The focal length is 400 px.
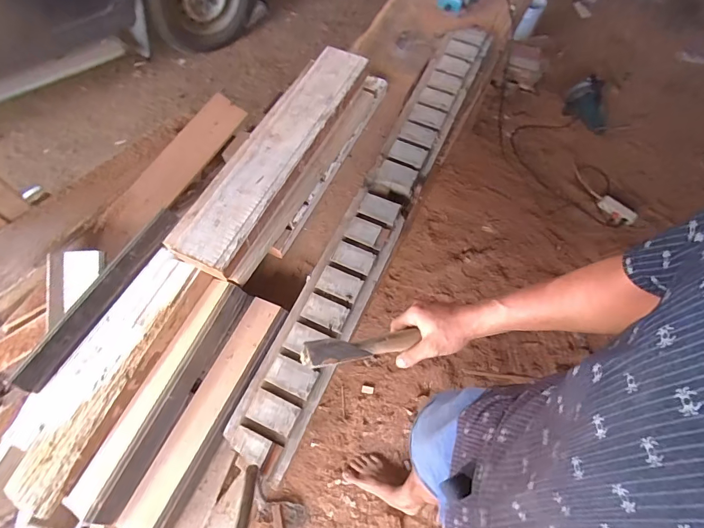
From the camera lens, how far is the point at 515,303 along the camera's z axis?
51.0cm

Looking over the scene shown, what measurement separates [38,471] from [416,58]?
1.31 meters

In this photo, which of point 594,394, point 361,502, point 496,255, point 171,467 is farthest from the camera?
point 496,255

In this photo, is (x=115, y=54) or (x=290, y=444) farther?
(x=115, y=54)

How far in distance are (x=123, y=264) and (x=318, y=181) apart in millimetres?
461

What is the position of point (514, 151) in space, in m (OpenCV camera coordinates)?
(0.771, -0.533, 1.876)

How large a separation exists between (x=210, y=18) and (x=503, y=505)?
8.632 feet

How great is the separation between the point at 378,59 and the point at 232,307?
84.7 cm

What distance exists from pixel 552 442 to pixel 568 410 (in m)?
0.03

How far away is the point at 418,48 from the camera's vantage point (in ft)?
3.90

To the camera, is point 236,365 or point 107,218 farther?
point 107,218

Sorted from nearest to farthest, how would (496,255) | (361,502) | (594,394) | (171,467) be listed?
1. (594,394)
2. (171,467)
3. (361,502)
4. (496,255)

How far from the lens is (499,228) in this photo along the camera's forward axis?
1.69 metres

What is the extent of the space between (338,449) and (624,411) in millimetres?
1222

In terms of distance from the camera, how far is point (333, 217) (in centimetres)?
97.0

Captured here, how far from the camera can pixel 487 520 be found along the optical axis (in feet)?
1.19

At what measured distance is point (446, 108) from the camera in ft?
3.38

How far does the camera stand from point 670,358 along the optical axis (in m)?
0.22

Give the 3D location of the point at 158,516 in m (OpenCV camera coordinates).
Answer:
(-0.316, 0.412, 0.646)

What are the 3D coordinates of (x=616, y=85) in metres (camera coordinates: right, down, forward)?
(1.370, -0.924, 2.047)

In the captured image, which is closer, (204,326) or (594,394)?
(594,394)

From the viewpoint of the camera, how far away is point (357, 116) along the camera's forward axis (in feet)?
3.27

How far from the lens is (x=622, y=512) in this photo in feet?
0.76
